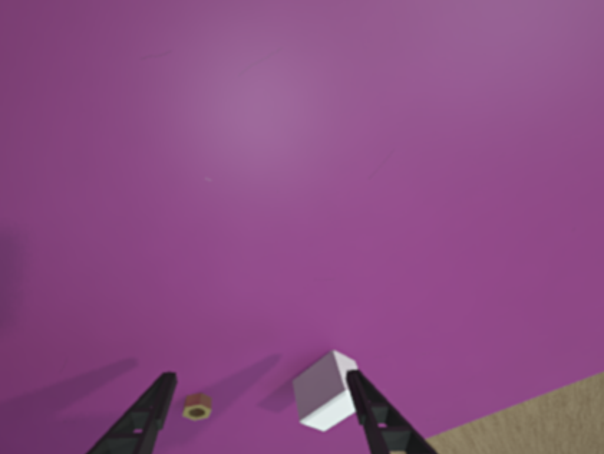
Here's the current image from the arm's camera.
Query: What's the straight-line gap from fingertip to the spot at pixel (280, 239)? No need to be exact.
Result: Something like 6 centimeters.
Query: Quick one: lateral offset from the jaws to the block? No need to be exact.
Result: Probably 3 centimeters to the right.
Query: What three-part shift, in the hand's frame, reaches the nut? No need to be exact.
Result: I'd say 4 centimeters to the left, 5 centimeters down and 3 centimeters forward.
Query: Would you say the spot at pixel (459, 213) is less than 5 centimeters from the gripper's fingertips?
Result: no
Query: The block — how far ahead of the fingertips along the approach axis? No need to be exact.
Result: 2 centimeters ahead.
